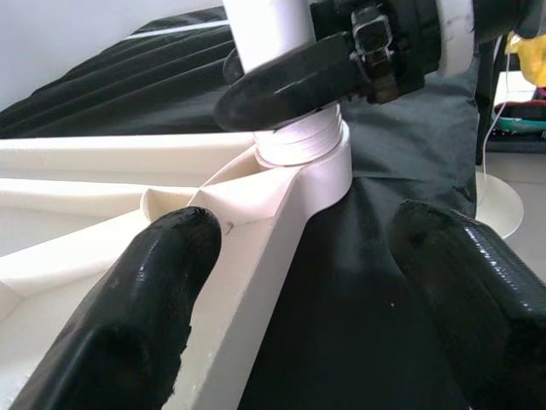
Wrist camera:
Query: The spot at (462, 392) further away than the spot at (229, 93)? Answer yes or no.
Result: No
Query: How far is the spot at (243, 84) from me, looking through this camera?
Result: About 151 mm
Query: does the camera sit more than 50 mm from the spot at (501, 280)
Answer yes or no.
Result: Yes
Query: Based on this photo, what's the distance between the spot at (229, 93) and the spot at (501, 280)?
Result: About 131 mm
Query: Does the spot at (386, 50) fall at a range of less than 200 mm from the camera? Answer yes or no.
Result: Yes
